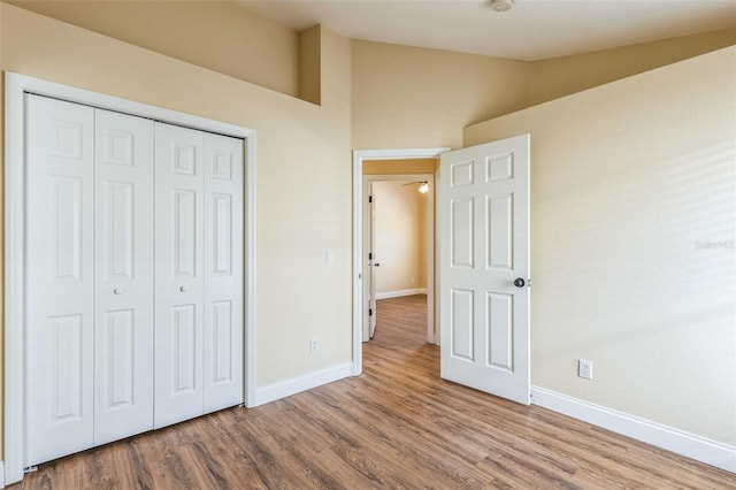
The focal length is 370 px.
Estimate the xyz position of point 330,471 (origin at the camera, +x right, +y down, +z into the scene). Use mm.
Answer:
(-205, 1241, 2016)

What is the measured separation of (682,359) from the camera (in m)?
2.18

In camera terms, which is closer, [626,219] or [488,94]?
[626,219]

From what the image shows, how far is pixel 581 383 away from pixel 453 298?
44.3 inches

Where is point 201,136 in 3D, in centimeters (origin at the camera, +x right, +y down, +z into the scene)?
(-117, -76, 257)

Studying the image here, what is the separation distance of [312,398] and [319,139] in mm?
2170

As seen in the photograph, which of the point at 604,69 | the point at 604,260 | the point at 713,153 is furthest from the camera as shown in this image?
the point at 604,69

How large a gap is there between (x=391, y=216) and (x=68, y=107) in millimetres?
6596

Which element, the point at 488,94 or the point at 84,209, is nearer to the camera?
the point at 84,209

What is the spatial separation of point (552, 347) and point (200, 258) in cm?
265

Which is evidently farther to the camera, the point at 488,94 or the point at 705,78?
the point at 488,94

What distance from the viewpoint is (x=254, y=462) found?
2.09 meters

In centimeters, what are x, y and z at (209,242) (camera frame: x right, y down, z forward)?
(-114, -2, 264)

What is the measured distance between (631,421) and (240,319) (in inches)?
108

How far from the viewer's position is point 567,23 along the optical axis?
2.73m

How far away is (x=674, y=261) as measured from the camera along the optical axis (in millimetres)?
2201

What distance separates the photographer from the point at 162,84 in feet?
7.75

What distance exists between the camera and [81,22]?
221cm

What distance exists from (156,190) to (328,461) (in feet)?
6.49

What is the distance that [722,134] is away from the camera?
2.03 m

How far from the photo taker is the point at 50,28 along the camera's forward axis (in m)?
1.97

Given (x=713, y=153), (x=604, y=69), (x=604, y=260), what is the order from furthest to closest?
1. (x=604, y=69)
2. (x=604, y=260)
3. (x=713, y=153)

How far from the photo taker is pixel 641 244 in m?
2.33
